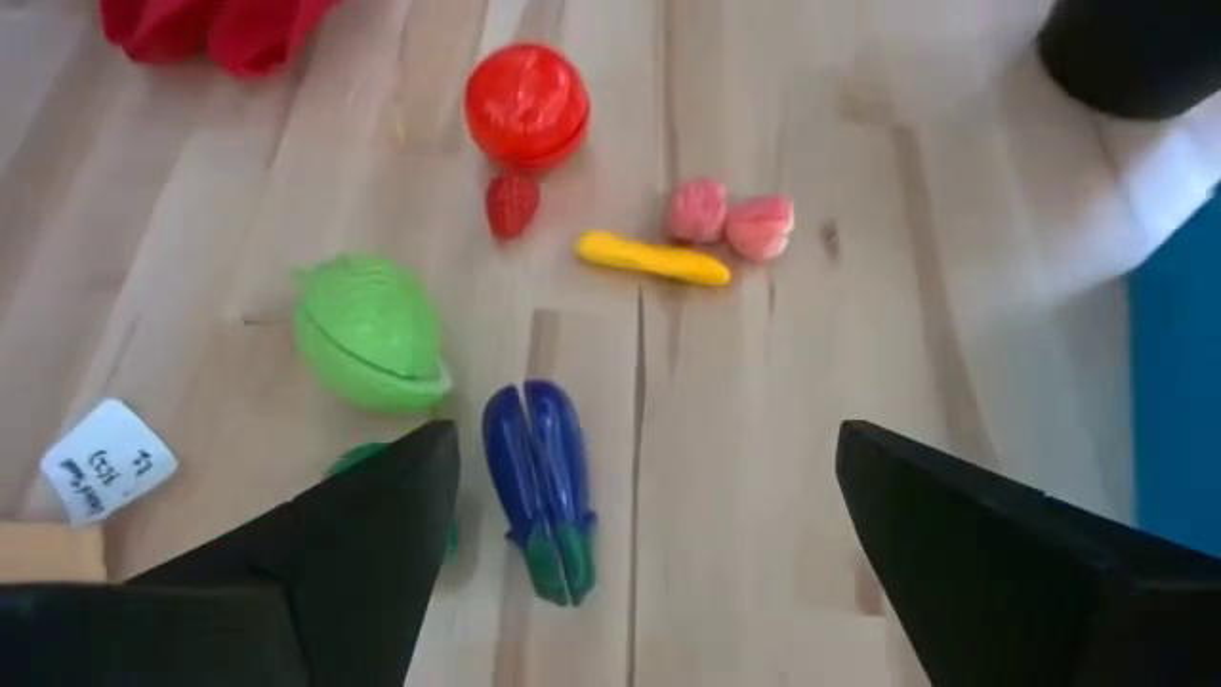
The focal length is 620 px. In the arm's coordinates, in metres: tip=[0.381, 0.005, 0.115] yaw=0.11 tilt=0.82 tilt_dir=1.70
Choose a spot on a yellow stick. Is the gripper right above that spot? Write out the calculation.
Yellow stick: at (651, 256)
Spot straight below the gripper: (642, 548)
Offset right in the image ≈ 0.005 m
Offset up in the image ≈ 0.113 m
Image right, in the arm's axes = (cos(yaw), sin(yaw)) = (cos(0.11), sin(0.11)) = (0.994, 0.110)
Image up, in the arm's axes = (-sin(yaw), cos(yaw)) = (-0.110, 0.994)
Move = offset right × image right + offset up × image up = 0.005 × (0.994, 0.110) + 0.113 × (-0.110, 0.994) = (-0.007, 0.113) m
Target = tip + move = (0.381, 0.005) + (-0.007, 0.113) = (0.374, 0.118) m
Length of the move = √((-0.007)² + 0.113²) = 0.113 m
Lined up (within 0.02 m)? 0.113 ≥ 0.02, so no
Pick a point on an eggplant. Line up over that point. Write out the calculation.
Eggplant: at (538, 489)
Spot straight below the gripper: (642, 548)
Offset right in the image ≈ -0.034 m
Offset up in the image ≈ 0.015 m
Image right, in the arm's axes = (cos(yaw), sin(yaw)) = (cos(0.11), sin(0.11)) = (0.994, 0.110)
Image up, in the arm's axes = (-sin(yaw), cos(yaw)) = (-0.110, 0.994)
Move = offset right × image right + offset up × image up = -0.034 × (0.994, 0.110) + 0.015 × (-0.110, 0.994) = (-0.035, 0.011) m
Target = tip + move = (0.381, 0.005) + (-0.035, 0.011) = (0.346, 0.016) m
Length of the move = √((-0.035)² + 0.011²) = 0.037 m
Lined up already (within 0.02 m)? 0.037 ≥ 0.02, so no
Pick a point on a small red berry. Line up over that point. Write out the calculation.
Small red berry: at (510, 203)
Spot straight below the gripper: (642, 548)
Offset right in the image ≈ -0.053 m
Offset up in the image ≈ 0.135 m
Image right, in the arm's axes = (cos(yaw), sin(yaw)) = (cos(0.11), sin(0.11)) = (0.994, 0.110)
Image up, in the arm's axes = (-sin(yaw), cos(yaw)) = (-0.110, 0.994)
Move = offset right × image right + offset up × image up = -0.053 × (0.994, 0.110) + 0.135 × (-0.110, 0.994) = (-0.068, 0.128) m
Target = tip + move = (0.381, 0.005) + (-0.068, 0.128) = (0.313, 0.133) m
Length of the move = √((-0.068)² + 0.128²) = 0.145 m
Lined up already (within 0.02 m)? 0.145 ≥ 0.02, so no
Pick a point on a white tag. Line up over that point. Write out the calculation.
White tag: at (105, 458)
Spot straight below the gripper: (642, 548)
Offset right in the image ≈ -0.200 m
Offset up in the image ≈ 0.031 m
Image right, in the arm's axes = (cos(yaw), sin(yaw)) = (cos(0.11), sin(0.11)) = (0.994, 0.110)
Image up, in the arm's axes = (-sin(yaw), cos(yaw)) = (-0.110, 0.994)
Move = offset right × image right + offset up × image up = -0.200 × (0.994, 0.110) + 0.031 × (-0.110, 0.994) = (-0.202, 0.009) m
Target = tip + move = (0.381, 0.005) + (-0.202, 0.009) = (0.179, 0.014) m
Length of the move = √((-0.202)² + 0.009²) = 0.202 m
Lined up already (within 0.02 m)? 0.202 ≥ 0.02, so no
